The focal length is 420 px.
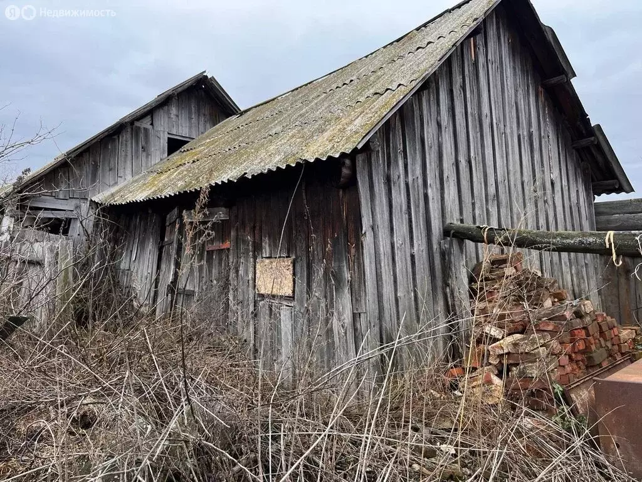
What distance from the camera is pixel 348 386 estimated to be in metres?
2.84

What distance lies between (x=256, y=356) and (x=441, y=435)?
303 centimetres

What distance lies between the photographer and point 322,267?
14.9 ft

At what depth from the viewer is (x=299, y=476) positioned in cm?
214

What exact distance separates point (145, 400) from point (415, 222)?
319 centimetres

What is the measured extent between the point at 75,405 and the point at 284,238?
2.83 m

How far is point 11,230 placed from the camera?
6.06m

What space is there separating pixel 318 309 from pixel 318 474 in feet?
7.98

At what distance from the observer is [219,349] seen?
5195 millimetres

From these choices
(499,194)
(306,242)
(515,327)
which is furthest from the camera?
(499,194)

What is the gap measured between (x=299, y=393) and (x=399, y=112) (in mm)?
3385

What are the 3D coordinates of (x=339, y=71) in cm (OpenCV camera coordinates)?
(38, -347, 866)

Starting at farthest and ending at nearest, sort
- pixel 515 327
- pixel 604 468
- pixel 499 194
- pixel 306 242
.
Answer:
pixel 499 194 → pixel 306 242 → pixel 515 327 → pixel 604 468

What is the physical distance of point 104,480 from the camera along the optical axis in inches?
82.1

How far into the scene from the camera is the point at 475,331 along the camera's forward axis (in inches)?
147

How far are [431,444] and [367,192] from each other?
7.66 ft

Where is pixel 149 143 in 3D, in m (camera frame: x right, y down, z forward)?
(-3.95, -2.25, 9.74)

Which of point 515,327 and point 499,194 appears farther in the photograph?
point 499,194

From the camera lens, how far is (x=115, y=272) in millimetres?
8180

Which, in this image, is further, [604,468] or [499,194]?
[499,194]

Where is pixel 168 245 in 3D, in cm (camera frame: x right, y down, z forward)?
(-258, 7, 718)

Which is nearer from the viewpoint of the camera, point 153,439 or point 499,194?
point 153,439

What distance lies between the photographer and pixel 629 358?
15.4 feet
